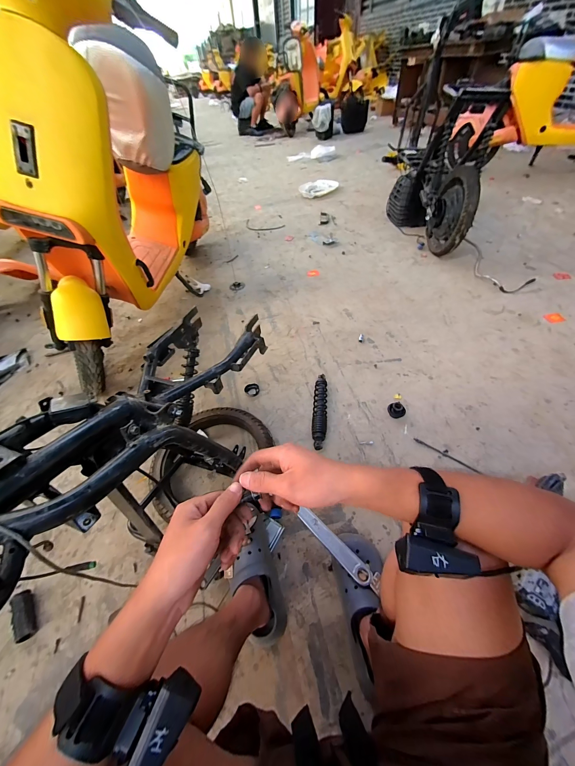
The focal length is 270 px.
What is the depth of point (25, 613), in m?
0.580
